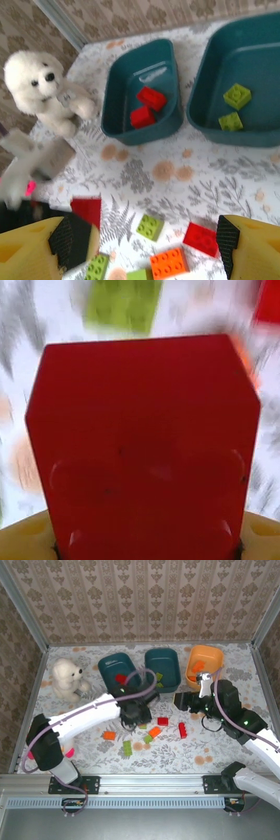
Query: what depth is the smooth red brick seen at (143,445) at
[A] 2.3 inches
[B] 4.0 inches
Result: A
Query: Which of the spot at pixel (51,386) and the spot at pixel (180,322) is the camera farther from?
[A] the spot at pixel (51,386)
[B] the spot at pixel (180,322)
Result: B
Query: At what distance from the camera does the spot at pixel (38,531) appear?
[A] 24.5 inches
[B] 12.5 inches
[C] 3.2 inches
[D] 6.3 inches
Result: C
